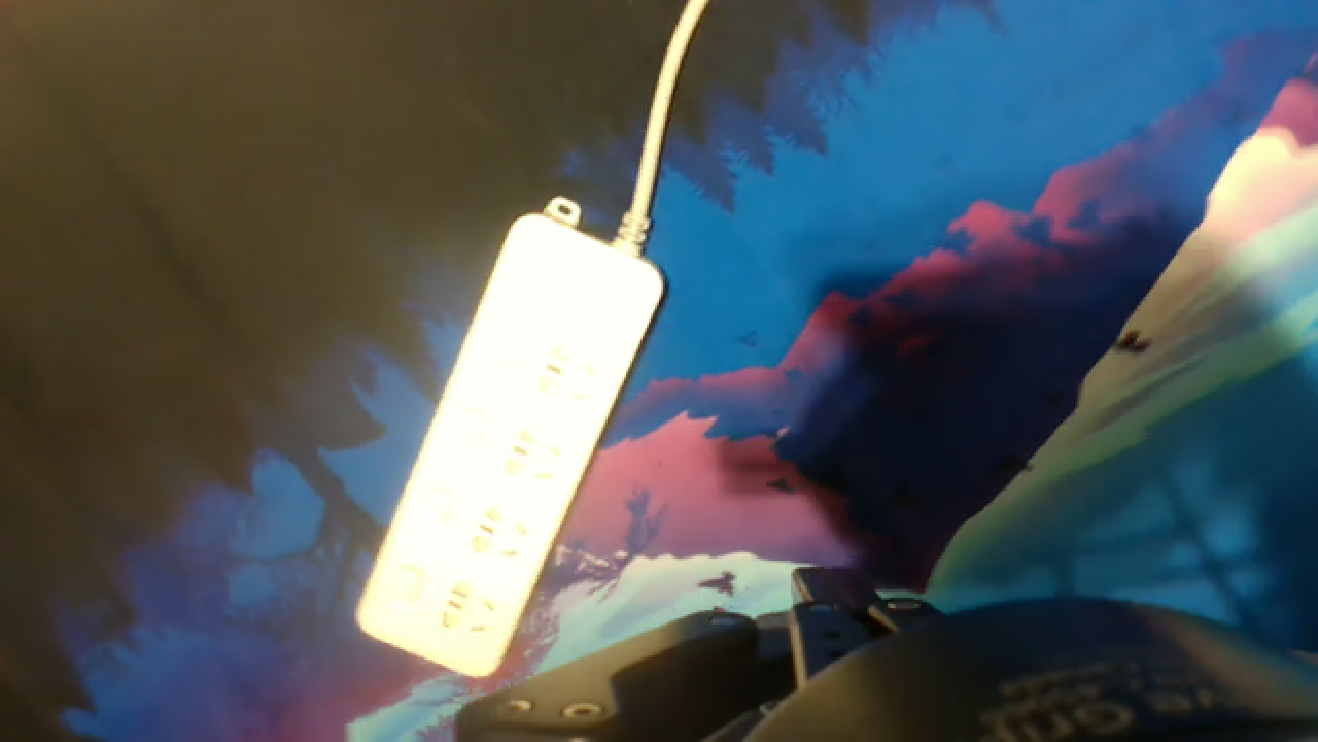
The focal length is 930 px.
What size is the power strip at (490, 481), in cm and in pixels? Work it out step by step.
Actual size ≈ 22.6 cm
Edges: (416, 653), (596, 239)
Size in pixels = √((596 - 416)² + (653 - 239)²) = 451 px
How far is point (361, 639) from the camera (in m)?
0.486
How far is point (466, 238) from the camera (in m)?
0.434
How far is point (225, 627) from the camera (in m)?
0.486
